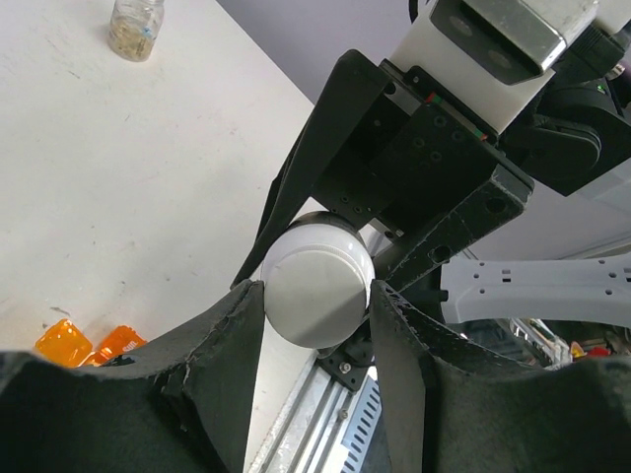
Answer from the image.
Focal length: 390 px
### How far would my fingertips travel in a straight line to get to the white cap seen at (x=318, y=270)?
1.0 cm away.

